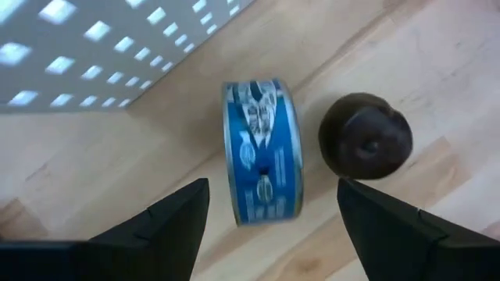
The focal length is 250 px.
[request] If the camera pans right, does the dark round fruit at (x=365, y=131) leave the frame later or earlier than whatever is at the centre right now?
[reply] later
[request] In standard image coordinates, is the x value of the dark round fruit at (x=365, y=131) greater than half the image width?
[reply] yes
